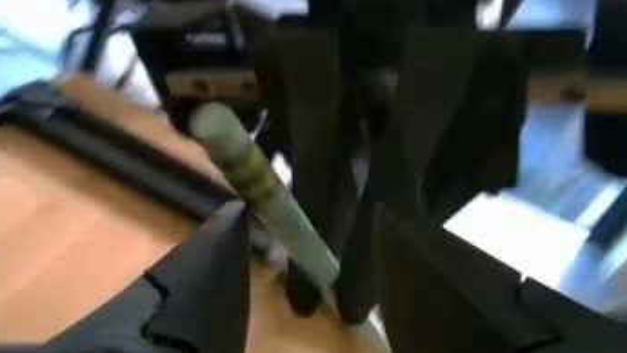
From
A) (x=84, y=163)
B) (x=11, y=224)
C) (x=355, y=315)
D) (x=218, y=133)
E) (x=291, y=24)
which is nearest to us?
(x=218, y=133)

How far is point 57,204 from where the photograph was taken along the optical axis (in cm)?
51.0

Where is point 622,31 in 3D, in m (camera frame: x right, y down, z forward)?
(0.081, -0.039, 0.162)

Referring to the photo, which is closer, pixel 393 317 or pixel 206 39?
pixel 393 317

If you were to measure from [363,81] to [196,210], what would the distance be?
415mm

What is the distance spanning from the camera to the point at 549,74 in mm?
178

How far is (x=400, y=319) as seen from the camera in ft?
0.303

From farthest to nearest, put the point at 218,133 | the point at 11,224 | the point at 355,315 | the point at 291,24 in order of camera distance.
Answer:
the point at 11,224 → the point at 291,24 → the point at 355,315 → the point at 218,133

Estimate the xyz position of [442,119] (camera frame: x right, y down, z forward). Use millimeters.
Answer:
(35, -16, 166)

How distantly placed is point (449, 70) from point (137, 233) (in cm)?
42.3

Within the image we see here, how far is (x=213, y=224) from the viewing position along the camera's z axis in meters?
0.094

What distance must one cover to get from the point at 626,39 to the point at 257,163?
11.8 cm

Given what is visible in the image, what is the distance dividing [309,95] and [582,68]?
0.078m

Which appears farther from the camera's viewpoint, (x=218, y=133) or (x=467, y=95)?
(x=467, y=95)

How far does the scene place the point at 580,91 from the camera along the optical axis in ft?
0.583

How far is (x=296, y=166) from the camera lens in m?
0.176

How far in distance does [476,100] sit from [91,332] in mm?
138

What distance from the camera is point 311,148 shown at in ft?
0.583

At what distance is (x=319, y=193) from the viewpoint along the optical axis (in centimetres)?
17.0

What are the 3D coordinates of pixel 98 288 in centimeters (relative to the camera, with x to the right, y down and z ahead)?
(-17.0, 8.8, 45.6)

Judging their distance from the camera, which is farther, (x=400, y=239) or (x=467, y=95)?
(x=467, y=95)

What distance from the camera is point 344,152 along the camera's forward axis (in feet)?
0.598

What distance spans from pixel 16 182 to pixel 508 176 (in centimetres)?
45.9
